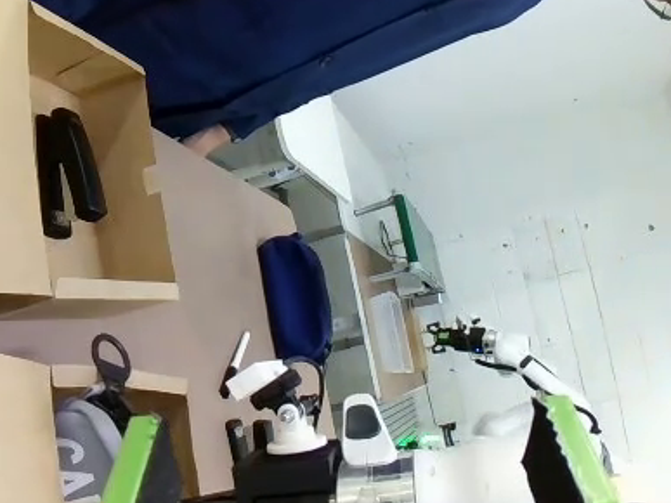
Question: How far does the spot at (281, 42) lie from the point of view of this shot? (Unit: m) Answer in JSON.
Answer: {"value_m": 0.70}

Question: Could you estimate how far the spot at (51, 415) is from the camera? (Unit: m) Answer in JSON.
Answer: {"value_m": 0.37}

Question: Length of the straight line joining the spot at (644, 460) and the spot at (51, 415)? (Unit: m) Answer in JSON.
Answer: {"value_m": 3.68}

Question: For this image, determine the depth of the spot at (592, 207). (Unit: m) Answer in JSON.
Answer: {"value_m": 3.74}

Question: How far away does the spot at (564, 193) sit from the point where this was shot? (Unit: m) Answer in JSON.
Answer: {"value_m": 3.82}

Question: Okay, the spot at (540, 195) versus the spot at (644, 460): which one's closer to the camera? Answer in JSON.
Answer: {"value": "spot at (644, 460)"}

Question: please estimate depth for the spot at (559, 139)
(Unit: m) Answer in JSON.
Answer: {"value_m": 3.92}

